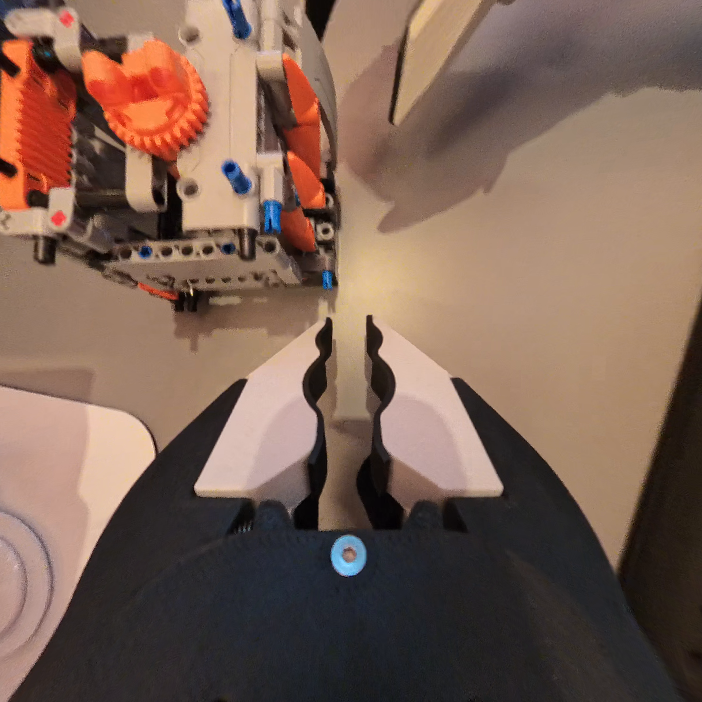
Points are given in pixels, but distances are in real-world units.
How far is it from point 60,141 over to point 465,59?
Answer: 223 millimeters
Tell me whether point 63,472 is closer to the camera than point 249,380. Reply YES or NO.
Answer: NO
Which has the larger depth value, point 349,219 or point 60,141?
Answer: Point 349,219
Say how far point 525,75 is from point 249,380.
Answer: 249 millimeters
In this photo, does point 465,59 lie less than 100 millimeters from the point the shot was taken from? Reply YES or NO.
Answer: NO
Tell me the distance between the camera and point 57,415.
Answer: 180 millimeters
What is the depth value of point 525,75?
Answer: 185 millimeters
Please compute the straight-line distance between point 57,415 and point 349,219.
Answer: 216 millimeters
